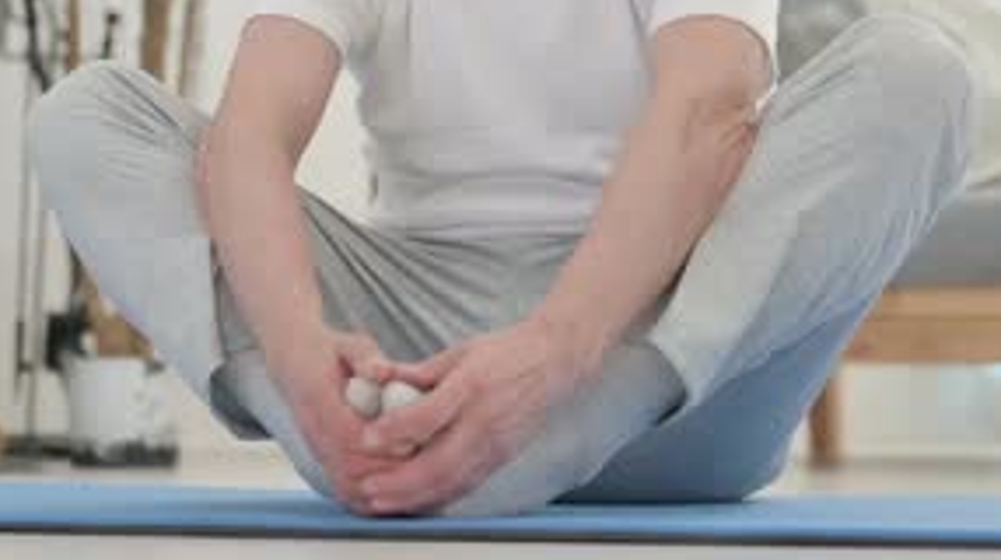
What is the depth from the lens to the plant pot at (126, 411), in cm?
454.3
